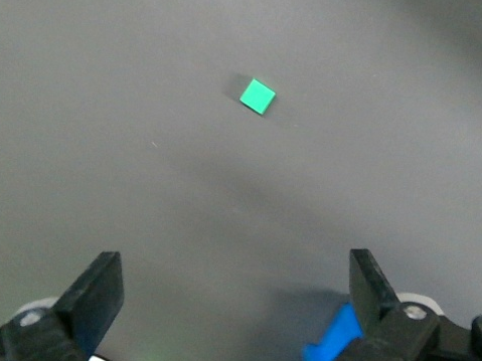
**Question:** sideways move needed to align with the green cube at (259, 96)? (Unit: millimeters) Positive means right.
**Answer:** 6

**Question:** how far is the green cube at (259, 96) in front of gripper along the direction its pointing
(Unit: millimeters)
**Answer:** 415

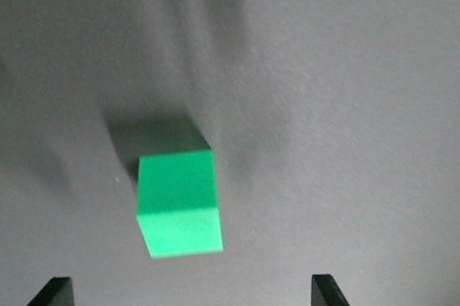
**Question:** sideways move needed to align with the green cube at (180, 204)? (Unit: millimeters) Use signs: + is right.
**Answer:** -7

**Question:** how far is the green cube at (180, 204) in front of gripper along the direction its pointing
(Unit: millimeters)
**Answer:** 14

